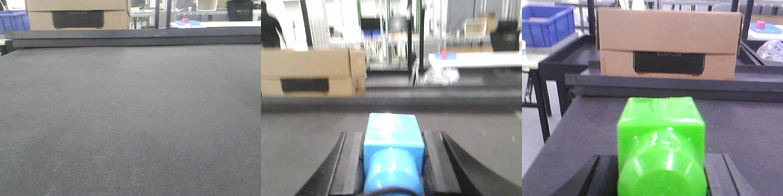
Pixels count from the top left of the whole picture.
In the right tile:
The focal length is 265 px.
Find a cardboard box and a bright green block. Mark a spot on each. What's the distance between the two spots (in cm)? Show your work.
Cardboard box: at (669, 44), depth ≈ 86.4 cm
Bright green block: at (661, 130), depth ≈ 9.5 cm
Offset in the image plane ≈ 18.5 cm
Depth offset = 86.4 - 9.5 = 76.9 cm
Straight-line distance = √(offset in the image plane² + depth offset²) = √(18.5² + 76.9²) = 79.1 cm
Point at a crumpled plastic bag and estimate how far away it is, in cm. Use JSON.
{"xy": [780, 52], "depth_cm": 160.1}
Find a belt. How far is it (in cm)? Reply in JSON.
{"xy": [775, 141], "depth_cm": 71.9}
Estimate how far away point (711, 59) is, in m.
0.89
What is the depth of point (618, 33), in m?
0.85
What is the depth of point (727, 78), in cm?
91.2
